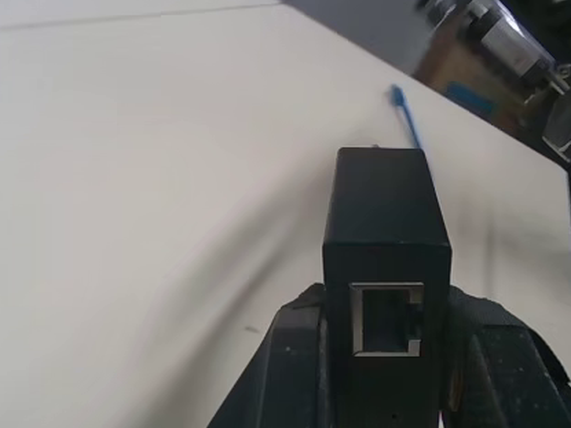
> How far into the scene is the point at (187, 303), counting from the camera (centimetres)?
Maybe 21.2 centimetres.
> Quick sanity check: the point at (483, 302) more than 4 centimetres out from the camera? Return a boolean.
True
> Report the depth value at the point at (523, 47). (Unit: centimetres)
Close to 16.7 centimetres.
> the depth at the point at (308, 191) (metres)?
Looks like 0.318 metres.
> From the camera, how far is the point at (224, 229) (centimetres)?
It's roughly 25.9 centimetres from the lens.
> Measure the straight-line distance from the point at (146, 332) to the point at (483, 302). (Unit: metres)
About 0.141 metres apart.
